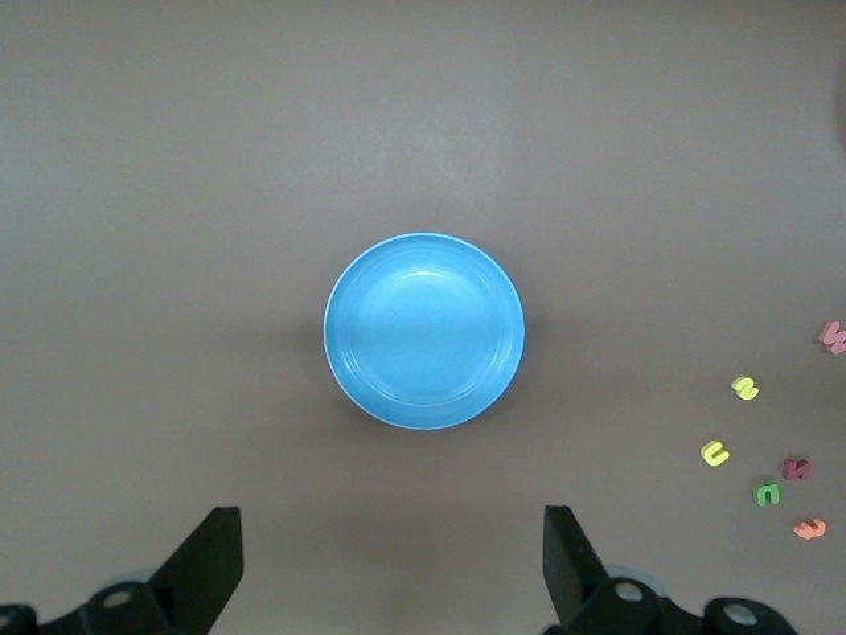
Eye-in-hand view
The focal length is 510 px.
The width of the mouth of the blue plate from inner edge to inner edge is 18.5 centimetres.
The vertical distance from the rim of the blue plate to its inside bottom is 2.0 centimetres.
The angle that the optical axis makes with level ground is 80 degrees.
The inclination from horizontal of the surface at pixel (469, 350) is 3 degrees.
